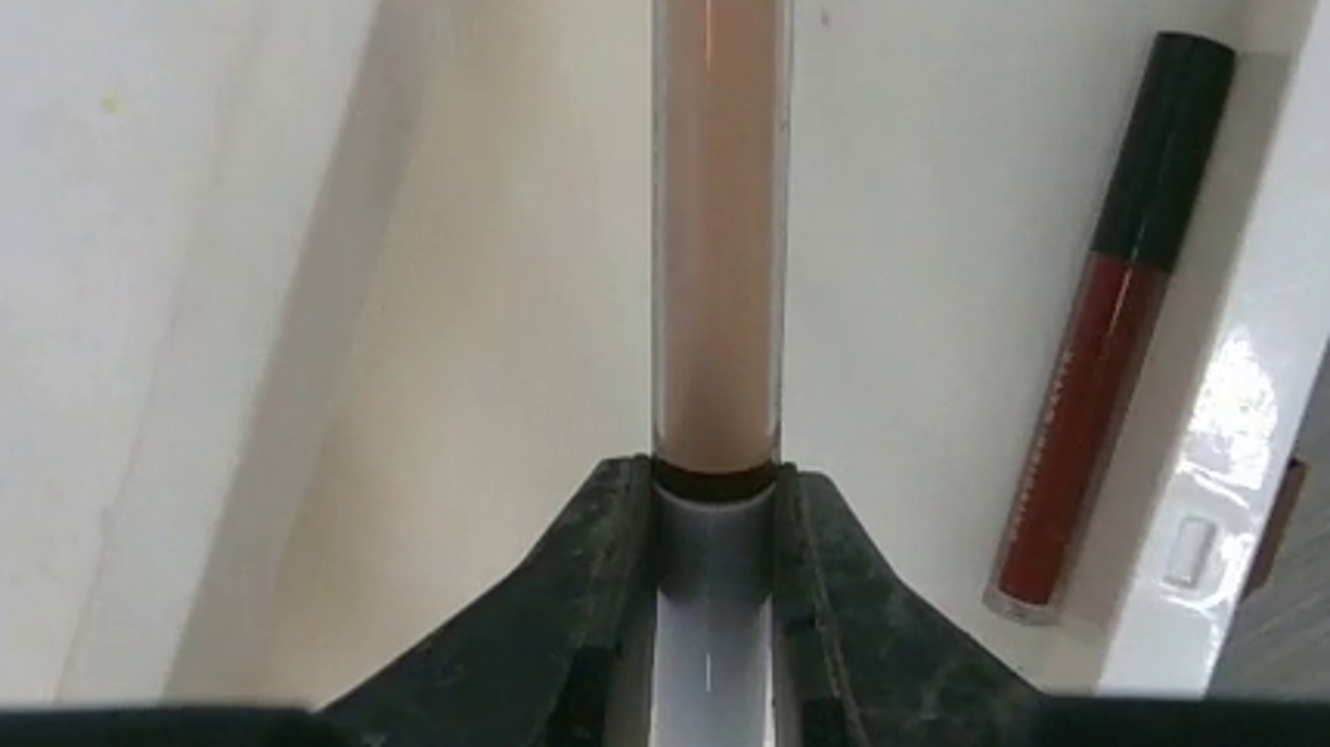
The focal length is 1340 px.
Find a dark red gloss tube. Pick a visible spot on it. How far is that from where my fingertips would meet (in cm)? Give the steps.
Where the fingertips would meet: pixel (705, 476), depth ≈ 14.9 cm
Dark red gloss tube: pixel (1170, 128), depth ≈ 22.0 cm
Forward = object depth - fingertip depth = 22.0 - 14.9 = 7.1 cm
Right of the fingertips ≈ 7.5 cm
Down from the fingertips ≈ -4.9 cm
Straight-line distance = sqrt(forward^2 + right^2 + down^2) = sqrt(7.1^2 + 7.5^2 + (-4.9)^2) = 11.4 cm
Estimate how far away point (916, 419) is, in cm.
24.3
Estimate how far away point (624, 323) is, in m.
0.26
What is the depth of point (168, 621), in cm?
18.2
